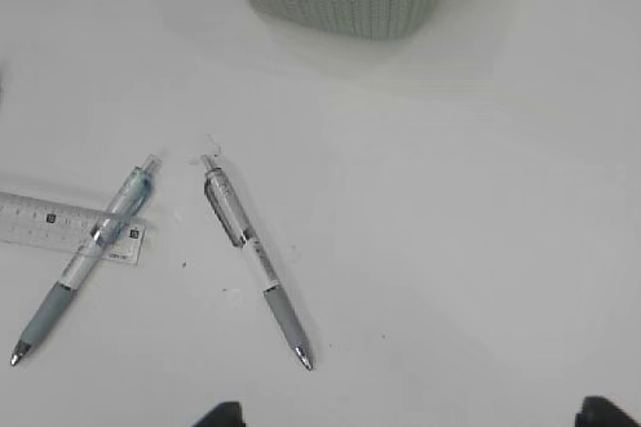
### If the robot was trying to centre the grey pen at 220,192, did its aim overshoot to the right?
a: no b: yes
b

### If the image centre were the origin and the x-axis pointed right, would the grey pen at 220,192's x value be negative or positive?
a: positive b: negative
b

